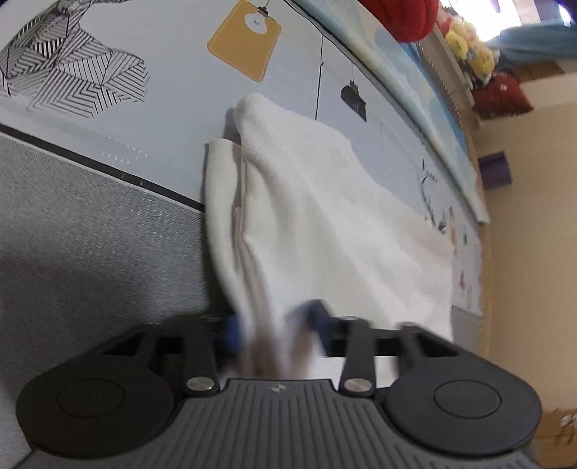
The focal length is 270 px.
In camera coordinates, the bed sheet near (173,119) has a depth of 15.0 centimeters.
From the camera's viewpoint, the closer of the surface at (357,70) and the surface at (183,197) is the surface at (183,197).
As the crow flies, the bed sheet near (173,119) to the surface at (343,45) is 32.3 centimeters.
